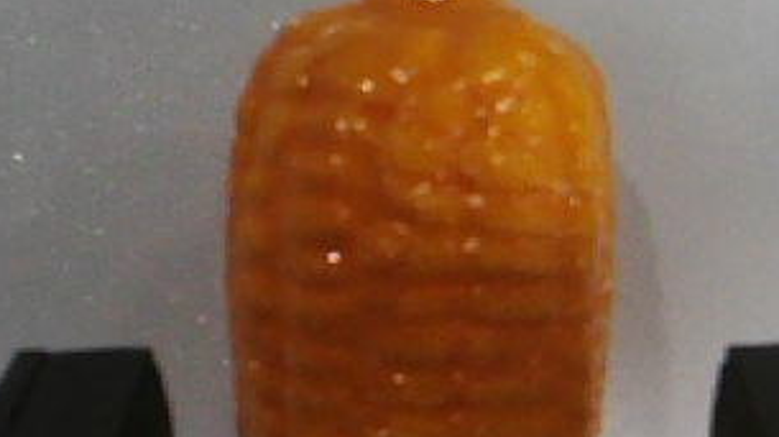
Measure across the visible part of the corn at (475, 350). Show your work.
True span ≈ 3.9 cm
Edge pixels: (233, 350), (609, 350)
Span in the image = 609 - 233 = 376 px
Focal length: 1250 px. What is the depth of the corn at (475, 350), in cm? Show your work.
Depth = focal length · true span / span in the image = 1250 · 3.9 / 376 = 13.0 cm
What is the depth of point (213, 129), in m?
0.17
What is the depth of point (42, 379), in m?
0.11
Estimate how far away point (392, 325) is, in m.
0.12
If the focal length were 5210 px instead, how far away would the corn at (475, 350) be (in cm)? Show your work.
Depth = focal length · true span / span in the image = 5210 · 3.9 / 376 = 54.0 cm
